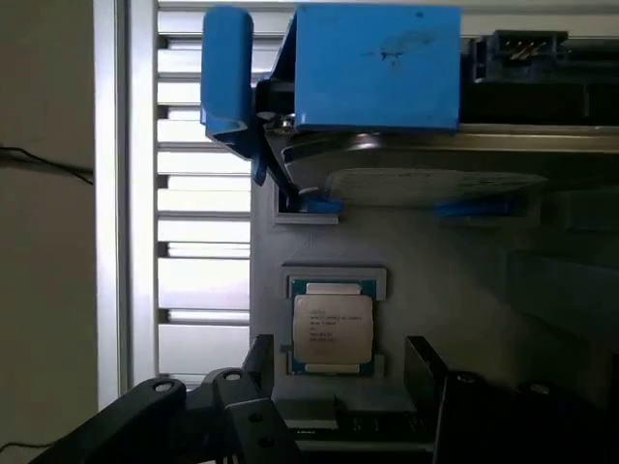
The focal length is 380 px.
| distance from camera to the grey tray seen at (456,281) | 8 inches |
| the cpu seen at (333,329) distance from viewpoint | 8 inches |
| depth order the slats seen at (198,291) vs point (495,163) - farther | the slats seen at (198,291) |
